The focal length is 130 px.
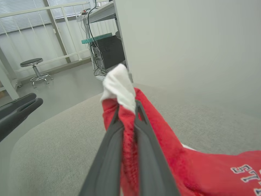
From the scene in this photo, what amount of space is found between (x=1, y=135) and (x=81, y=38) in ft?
10.239

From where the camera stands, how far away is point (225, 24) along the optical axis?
0.473 metres

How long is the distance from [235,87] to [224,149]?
422mm

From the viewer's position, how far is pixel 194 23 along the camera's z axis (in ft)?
1.834

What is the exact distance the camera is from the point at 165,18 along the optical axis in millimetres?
660

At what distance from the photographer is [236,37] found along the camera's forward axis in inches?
18.23

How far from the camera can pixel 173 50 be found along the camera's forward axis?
2.289 ft

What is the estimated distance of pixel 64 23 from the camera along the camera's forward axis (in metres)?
2.572

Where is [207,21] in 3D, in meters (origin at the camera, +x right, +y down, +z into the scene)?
(0.307, -0.303, 0.514)

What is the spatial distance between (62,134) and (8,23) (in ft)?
9.387

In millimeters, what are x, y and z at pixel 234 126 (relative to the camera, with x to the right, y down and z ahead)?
(219, 61, 275)

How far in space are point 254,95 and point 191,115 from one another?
36.1cm

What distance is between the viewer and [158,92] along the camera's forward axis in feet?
1.573

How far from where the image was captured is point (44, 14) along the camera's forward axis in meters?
2.388

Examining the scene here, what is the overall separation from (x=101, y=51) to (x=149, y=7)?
1504 mm

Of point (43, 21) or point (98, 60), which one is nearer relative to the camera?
point (98, 60)

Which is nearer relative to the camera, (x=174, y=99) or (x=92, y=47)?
(x=174, y=99)

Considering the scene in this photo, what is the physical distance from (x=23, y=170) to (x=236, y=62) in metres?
0.735

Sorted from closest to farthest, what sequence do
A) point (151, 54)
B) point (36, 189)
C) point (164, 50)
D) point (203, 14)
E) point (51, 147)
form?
point (36, 189) → point (51, 147) → point (203, 14) → point (164, 50) → point (151, 54)

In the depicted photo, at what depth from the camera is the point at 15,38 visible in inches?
87.52

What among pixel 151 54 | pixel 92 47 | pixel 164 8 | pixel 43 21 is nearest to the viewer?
pixel 164 8

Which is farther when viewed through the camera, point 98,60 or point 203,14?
point 98,60

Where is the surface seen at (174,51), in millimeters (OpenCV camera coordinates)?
(231, -247, 699)
